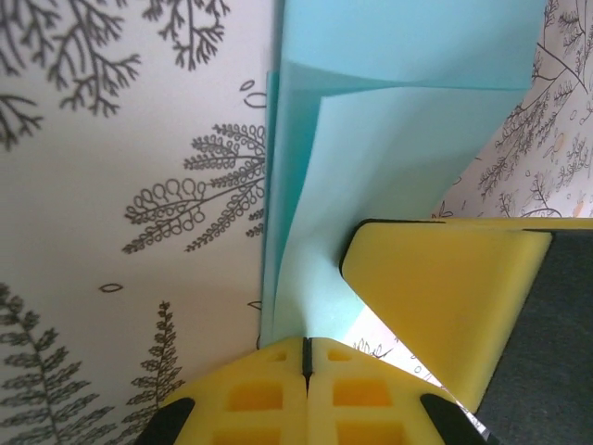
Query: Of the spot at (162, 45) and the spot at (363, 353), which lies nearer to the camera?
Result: The spot at (162, 45).
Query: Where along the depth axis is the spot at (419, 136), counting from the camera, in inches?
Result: 4 inches.
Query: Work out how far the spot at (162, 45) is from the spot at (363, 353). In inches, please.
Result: 3 inches.
